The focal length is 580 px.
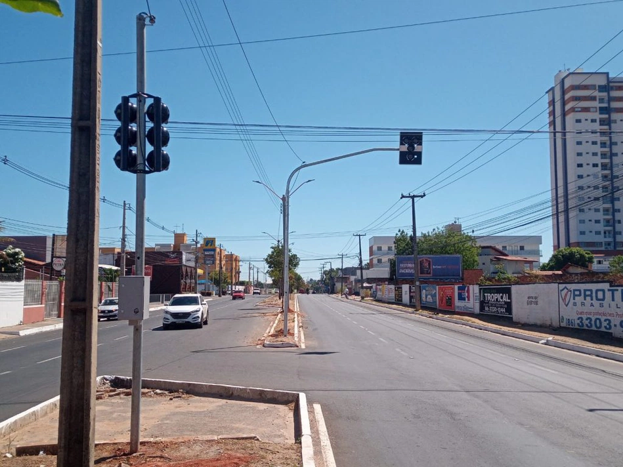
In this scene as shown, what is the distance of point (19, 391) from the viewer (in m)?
11.7

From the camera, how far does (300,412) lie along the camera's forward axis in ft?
28.7

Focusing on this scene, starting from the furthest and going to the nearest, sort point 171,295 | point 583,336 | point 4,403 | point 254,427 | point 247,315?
1. point 171,295
2. point 247,315
3. point 583,336
4. point 4,403
5. point 254,427

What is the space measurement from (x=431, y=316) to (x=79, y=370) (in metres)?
39.8

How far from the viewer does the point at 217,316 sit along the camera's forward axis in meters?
40.7

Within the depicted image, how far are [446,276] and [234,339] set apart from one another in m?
56.8

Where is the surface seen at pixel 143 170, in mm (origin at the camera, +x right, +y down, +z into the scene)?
(-2065, -771, 7091)

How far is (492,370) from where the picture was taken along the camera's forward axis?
14279mm

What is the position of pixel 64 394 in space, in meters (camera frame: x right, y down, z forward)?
(-2.12, 1.38, 4.93)

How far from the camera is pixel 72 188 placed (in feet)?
16.4

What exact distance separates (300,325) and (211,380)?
1830cm

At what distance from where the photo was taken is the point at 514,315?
32.5 m

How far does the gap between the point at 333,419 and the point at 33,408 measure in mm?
4640

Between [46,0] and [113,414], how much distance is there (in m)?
8.30

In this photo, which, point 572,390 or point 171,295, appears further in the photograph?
point 171,295

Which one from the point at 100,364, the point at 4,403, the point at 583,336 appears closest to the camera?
the point at 4,403

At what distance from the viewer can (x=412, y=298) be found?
62.5m

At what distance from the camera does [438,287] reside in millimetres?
50118

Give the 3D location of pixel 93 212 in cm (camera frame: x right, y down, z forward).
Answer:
(-190, -18, 504)

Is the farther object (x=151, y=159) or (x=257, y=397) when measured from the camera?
(x=257, y=397)

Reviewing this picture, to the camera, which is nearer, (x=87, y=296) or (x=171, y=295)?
(x=87, y=296)

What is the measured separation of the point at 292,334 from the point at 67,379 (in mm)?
19824

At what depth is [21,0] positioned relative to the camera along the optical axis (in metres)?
2.49
